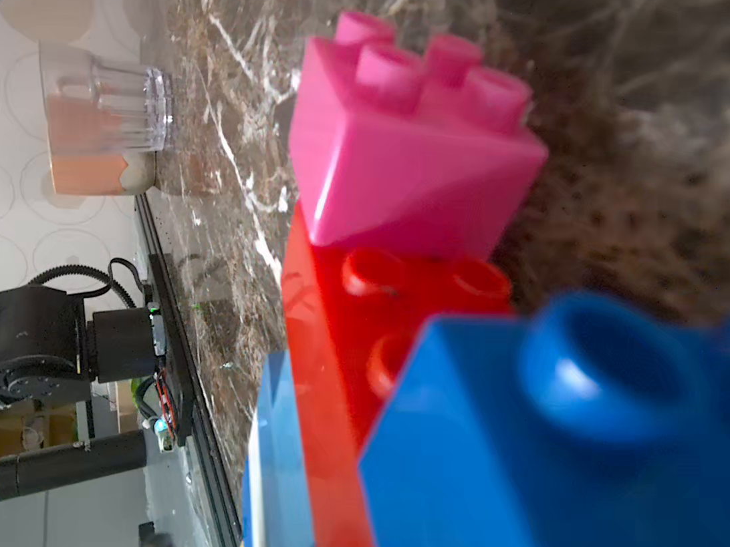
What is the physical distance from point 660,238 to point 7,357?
408 mm

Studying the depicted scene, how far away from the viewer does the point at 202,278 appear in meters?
0.295

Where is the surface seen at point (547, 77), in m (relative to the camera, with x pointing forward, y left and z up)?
(0.078, -0.029, 0.029)

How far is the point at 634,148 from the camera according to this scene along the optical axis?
0.067 meters

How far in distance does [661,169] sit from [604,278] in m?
0.015

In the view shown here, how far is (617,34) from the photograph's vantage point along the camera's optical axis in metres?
0.069

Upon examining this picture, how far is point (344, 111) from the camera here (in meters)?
0.061

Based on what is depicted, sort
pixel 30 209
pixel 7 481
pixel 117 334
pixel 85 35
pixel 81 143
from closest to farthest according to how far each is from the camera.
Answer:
pixel 81 143
pixel 117 334
pixel 85 35
pixel 30 209
pixel 7 481

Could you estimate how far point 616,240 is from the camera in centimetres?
7.0

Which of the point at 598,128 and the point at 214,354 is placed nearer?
the point at 598,128

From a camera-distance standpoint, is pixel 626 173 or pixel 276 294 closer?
pixel 626 173

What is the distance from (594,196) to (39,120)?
2.190 feet

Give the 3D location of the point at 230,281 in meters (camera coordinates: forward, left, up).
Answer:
(0.240, 0.074, -0.004)

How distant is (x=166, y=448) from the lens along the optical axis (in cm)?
35.1

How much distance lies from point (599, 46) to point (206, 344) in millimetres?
281

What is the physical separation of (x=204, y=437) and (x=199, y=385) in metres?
0.037

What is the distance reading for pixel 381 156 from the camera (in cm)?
6.3

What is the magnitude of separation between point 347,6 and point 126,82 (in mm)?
306

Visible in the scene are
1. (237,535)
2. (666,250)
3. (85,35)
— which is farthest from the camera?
(85,35)

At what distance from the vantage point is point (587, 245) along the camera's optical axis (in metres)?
0.073

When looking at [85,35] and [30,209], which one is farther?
[30,209]

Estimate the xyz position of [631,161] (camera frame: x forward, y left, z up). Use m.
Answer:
(0.068, -0.036, 0.014)

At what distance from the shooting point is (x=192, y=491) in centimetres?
35.9
